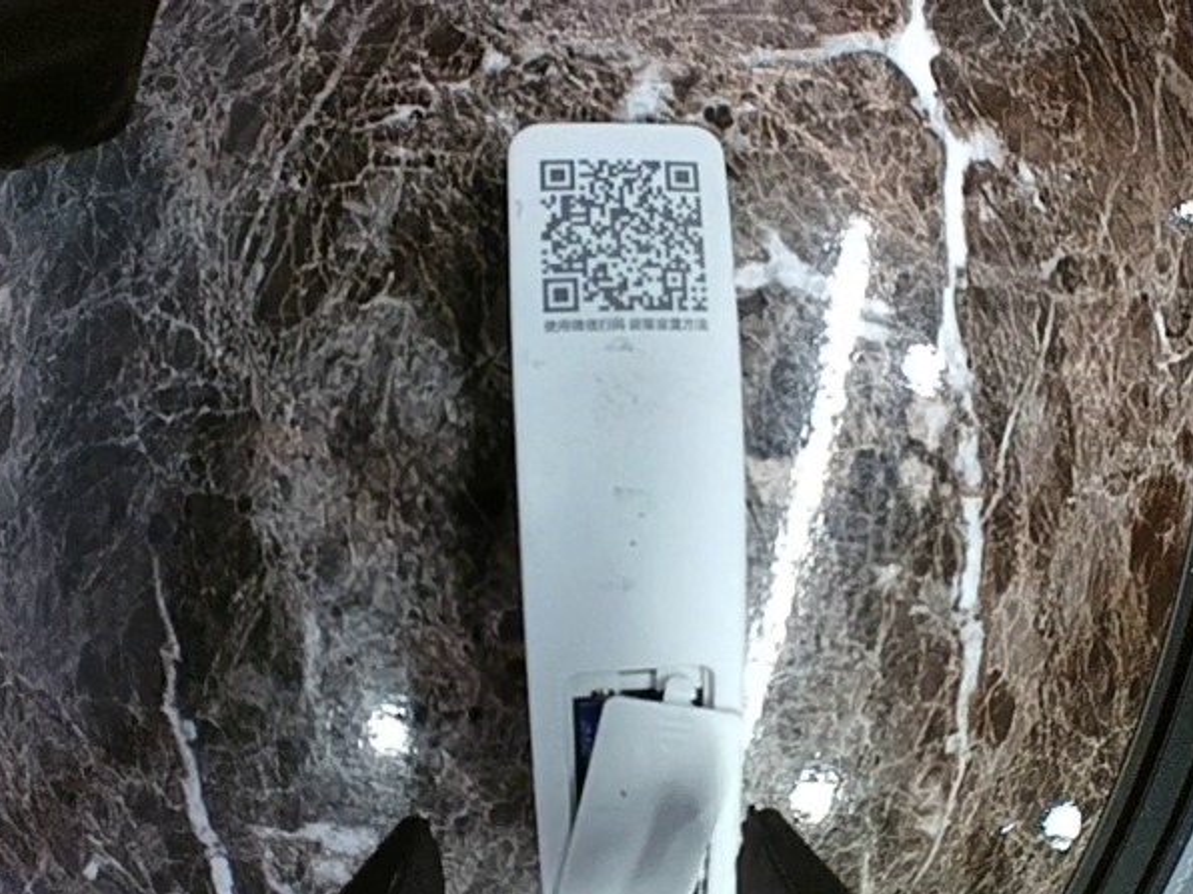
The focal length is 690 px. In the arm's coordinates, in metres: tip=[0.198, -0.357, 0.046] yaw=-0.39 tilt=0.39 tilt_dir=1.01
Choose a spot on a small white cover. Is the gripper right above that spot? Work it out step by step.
Small white cover: pixel (643, 831)
Spot straight below the gripper: (586, 811)
Error right in the image ≈ 0.010 m
Error up in the image ≈ -0.005 m
Image right, in the arm's axes = (cos(yaw), sin(yaw)) = (cos(-0.39), sin(-0.39)) = (0.925, -0.380)
Image up, in the arm's axes = (-sin(yaw), cos(yaw)) = (0.380, 0.925)
Move = error right * image right + error up * image up = 0.010 * (0.925, -0.380) + (-0.005) * (0.380, 0.925) = (0.007, -0.008) m
New position = tip + move = (0.198, -0.357) + (0.007, -0.008) = (0.205, -0.365) m
Distance to move = sqrt(0.007^2 + (-0.008)^2) = 0.011 m
Lined up (within 0.02 m)? 0.011 < 0.02, so yes
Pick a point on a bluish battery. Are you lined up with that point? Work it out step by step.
Bluish battery: pixel (585, 731)
Spot straight below the gripper: (586, 811)
Error right in the image ≈ 0.001 m
Error up in the image ≈ 0.014 m
Image right, in the arm's axes = (cos(yaw), sin(yaw)) = (cos(-0.39), sin(-0.39)) = (0.925, -0.380)
Image up, in the arm's axes = (-sin(yaw), cos(yaw)) = (0.380, 0.925)
Move = error right * image right + error up * image up = 0.001 * (0.925, -0.380) + 0.014 * (0.380, 0.925) = (0.006, 0.013) m
New position = tip + move = (0.198, -0.357) + (0.006, 0.013) = (0.204, -0.344) m
Distance to move = sqrt(0.006^2 + 0.013^2) = 0.014 m
Lined up (within 0.02 m)? 0.014 < 0.02, so yes
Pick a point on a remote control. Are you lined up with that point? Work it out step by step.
Remote control: pixel (623, 461)
Spot straight below the gripper: (586, 811)
Error right in the image ≈ 0.007 m
Error up in the image ≈ 0.057 m
Image right, in the arm's axes = (cos(yaw), sin(yaw)) = (cos(-0.39), sin(-0.39)) = (0.925, -0.380)
Image up, in the arm's axes = (-sin(yaw), cos(yaw)) = (0.380, 0.925)
Move = error right * image right + error up * image up = 0.007 * (0.925, -0.380) + 0.057 * (0.380, 0.925) = (0.028, 0.050) m
New position = tip + move = (0.198, -0.357) + (0.028, 0.050) = (0.226, -0.307) m
Distance to move = sqrt(0.028^2 + 0.050^2) = 0.057 m
Lined up (within 0.02 m)? 0.057 >= 0.02, so no
